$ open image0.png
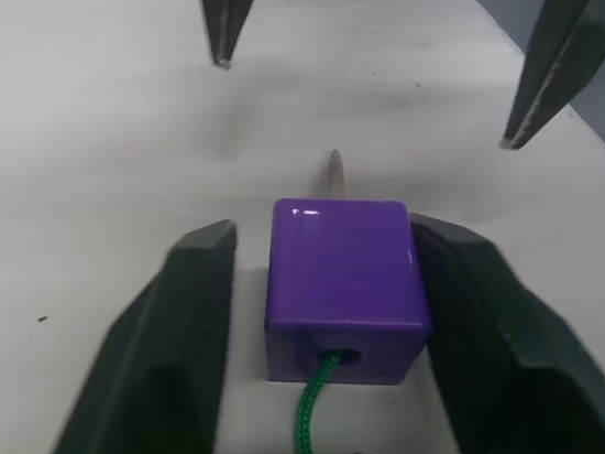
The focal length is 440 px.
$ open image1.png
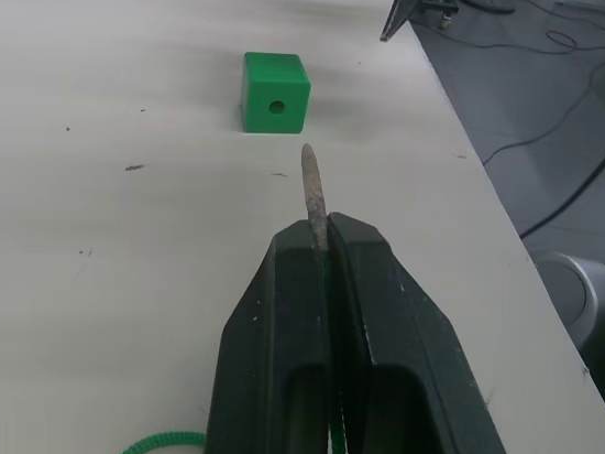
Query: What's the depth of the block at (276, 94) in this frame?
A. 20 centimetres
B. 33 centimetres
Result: A
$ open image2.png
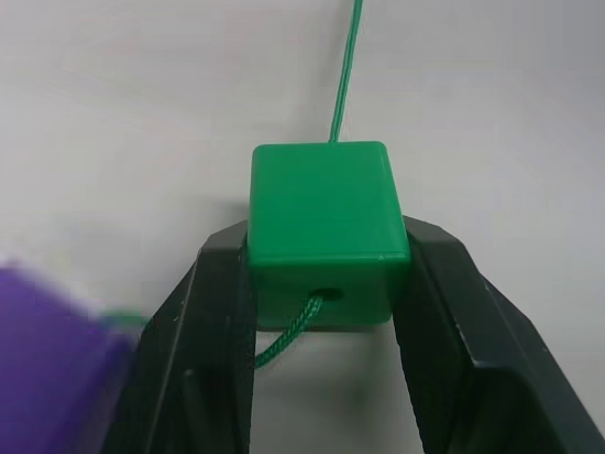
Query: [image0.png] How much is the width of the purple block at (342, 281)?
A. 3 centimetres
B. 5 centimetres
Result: A
